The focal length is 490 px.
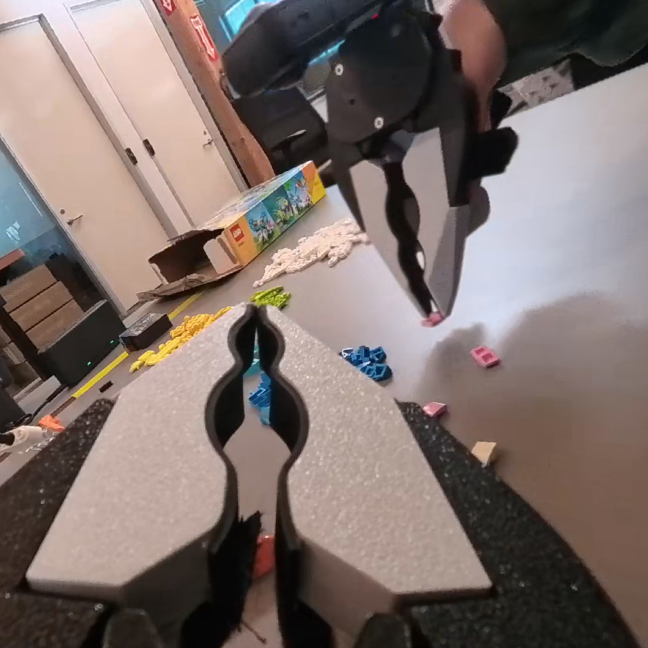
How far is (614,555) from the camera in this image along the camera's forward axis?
0.16 meters

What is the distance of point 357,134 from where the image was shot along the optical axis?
11.66 inches

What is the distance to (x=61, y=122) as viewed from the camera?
404.2cm

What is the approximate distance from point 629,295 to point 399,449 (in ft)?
0.76

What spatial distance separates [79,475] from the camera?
0.07 metres

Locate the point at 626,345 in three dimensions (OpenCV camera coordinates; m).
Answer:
(0.130, 0.011, 0.240)

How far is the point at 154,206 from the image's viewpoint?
15.323 ft

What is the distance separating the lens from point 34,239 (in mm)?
3799

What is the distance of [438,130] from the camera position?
26.9 centimetres

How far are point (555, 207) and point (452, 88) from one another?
183mm

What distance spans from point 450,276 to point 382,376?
0.220 ft

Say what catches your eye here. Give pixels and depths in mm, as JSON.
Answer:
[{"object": "lego box", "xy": [269, 216], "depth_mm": 746}]

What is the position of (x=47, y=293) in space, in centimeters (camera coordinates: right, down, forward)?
(-231.5, -25.3, 380.2)

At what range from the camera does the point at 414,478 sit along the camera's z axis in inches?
3.19
